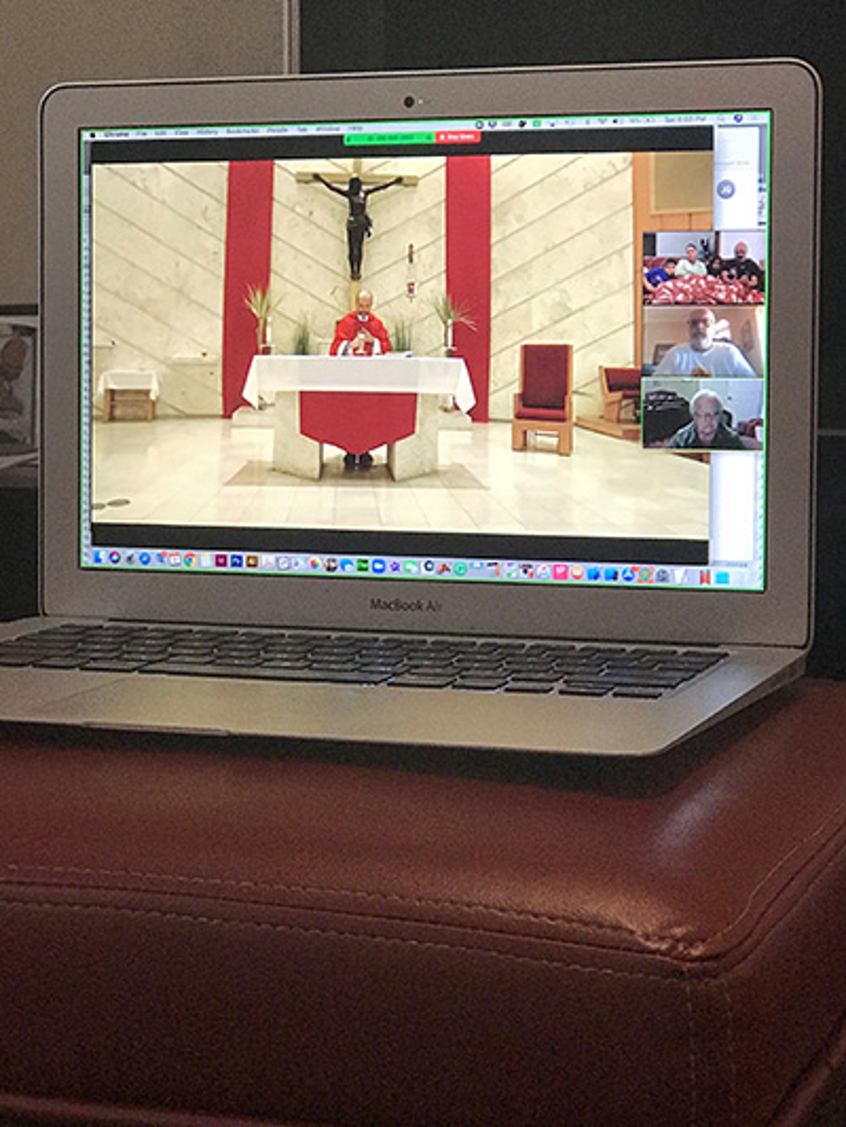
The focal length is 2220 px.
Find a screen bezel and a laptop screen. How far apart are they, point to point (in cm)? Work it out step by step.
Screen bezel: pixel (460, 599), depth ≈ 94.2 cm
Laptop screen: pixel (428, 347), depth ≈ 93.0 cm
Gap across the image ≈ 10.6 cm
Depth gap = 94.2 - 93.0 = 1.2 cm
Total distance = sqrt(gap across the image^2 + depth gap^2) = sqrt(10.6^2 + 1.2^2) = 10.7 cm
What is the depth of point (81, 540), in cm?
98.2
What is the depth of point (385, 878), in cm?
69.5
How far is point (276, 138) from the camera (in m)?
0.96
